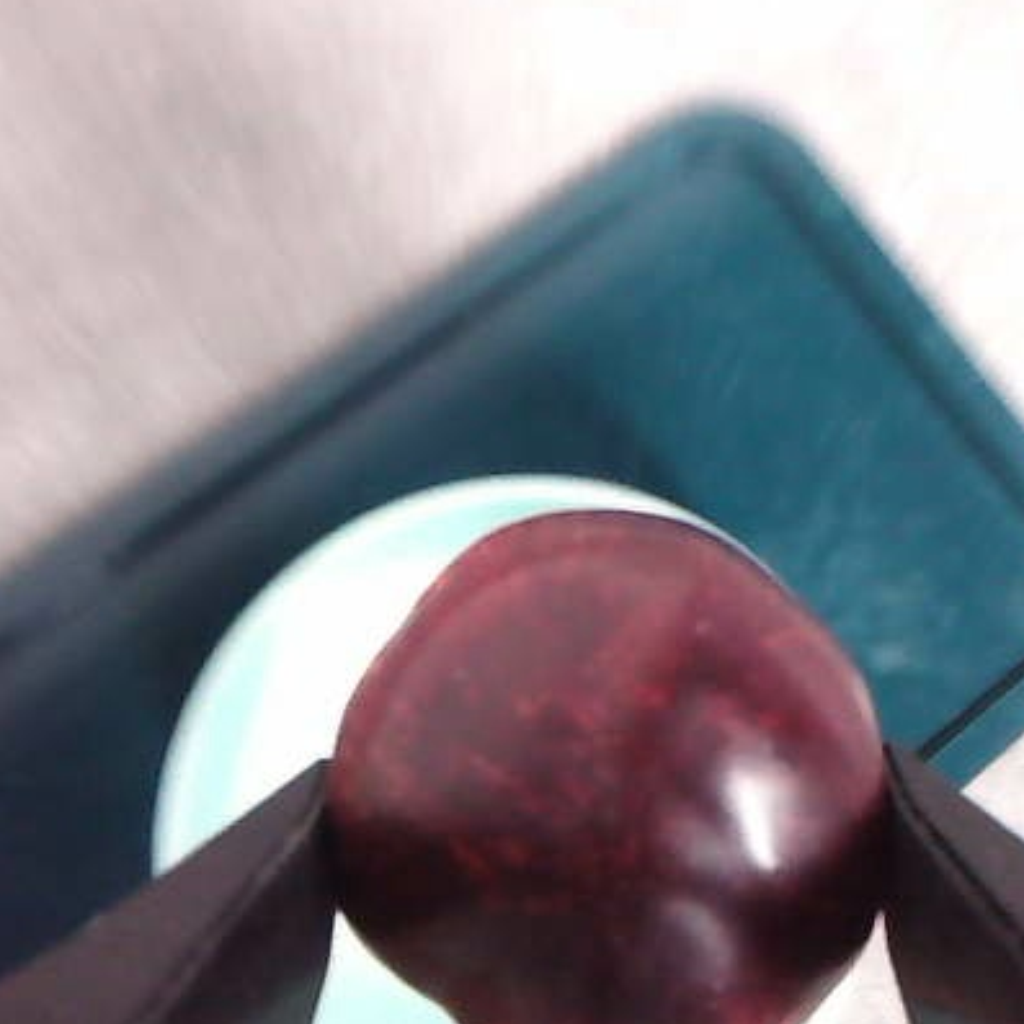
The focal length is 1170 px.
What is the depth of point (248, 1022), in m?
0.094
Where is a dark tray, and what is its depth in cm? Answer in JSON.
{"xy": [692, 334], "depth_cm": 27.9}
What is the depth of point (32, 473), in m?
0.256
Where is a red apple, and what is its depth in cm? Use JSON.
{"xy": [607, 775], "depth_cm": 9.9}
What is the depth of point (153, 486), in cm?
25.8
